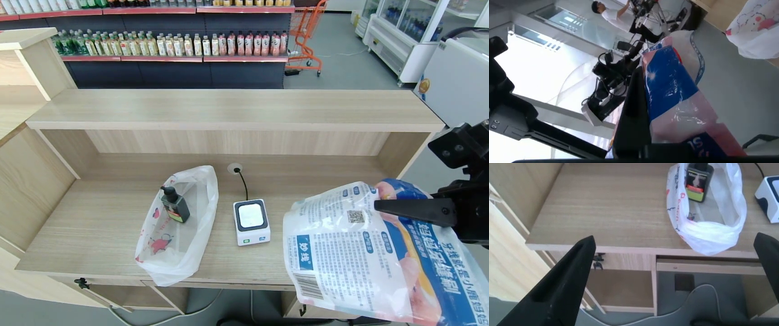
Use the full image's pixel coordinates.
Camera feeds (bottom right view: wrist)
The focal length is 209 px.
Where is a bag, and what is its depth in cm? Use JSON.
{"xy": [708, 227], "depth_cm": 40.4}
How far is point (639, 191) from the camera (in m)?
0.579
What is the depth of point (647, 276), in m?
1.064
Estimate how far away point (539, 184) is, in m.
0.558
